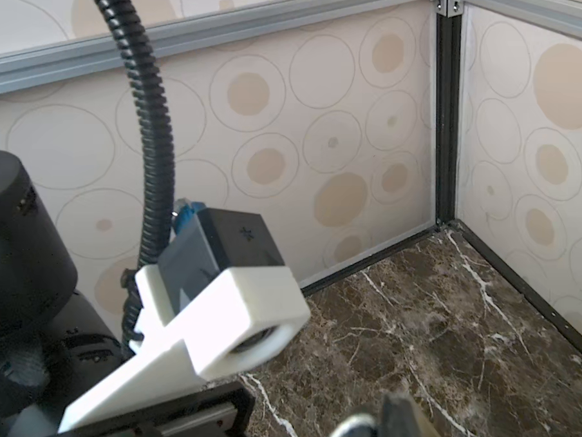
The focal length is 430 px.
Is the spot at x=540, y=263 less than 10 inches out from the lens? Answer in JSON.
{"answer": false}
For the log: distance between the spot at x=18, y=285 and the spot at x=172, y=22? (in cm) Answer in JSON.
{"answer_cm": 39.8}
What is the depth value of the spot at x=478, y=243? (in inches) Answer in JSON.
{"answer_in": 30.0}
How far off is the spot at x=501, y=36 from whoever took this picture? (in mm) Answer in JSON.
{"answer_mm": 555}
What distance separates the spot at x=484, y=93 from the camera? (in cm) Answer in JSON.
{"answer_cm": 63.1}
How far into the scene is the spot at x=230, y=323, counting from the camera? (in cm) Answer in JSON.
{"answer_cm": 14.2}
